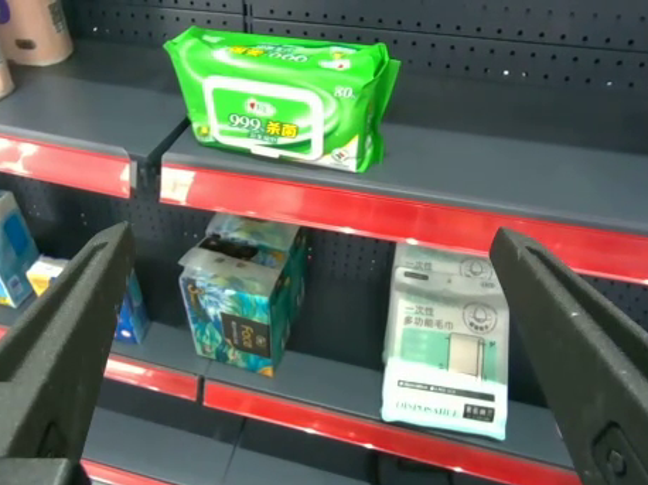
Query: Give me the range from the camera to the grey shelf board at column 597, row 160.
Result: approximately 18.2 inches
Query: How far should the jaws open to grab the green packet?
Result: approximately 4.1 inches
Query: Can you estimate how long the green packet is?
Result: approximately 7.2 inches
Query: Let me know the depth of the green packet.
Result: approximately 15.3 inches
